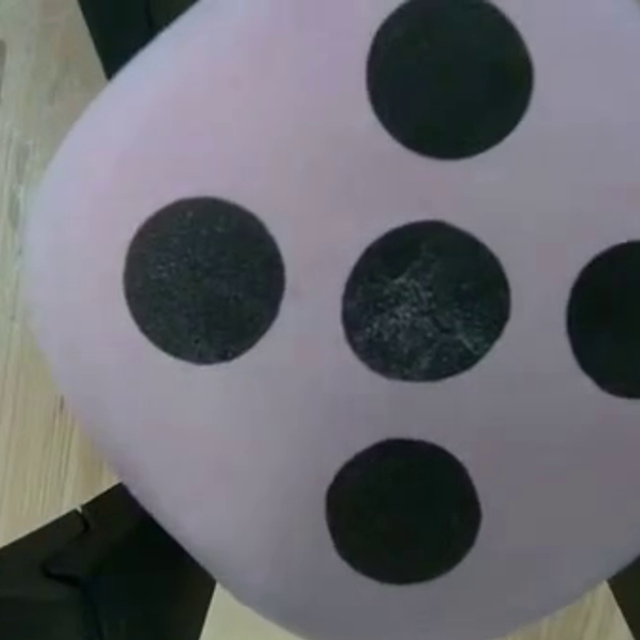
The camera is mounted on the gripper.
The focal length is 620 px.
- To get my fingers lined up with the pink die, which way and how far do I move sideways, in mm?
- Left 5 mm.
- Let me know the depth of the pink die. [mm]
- Roughly 65 mm.
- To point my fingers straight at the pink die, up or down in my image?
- Up.
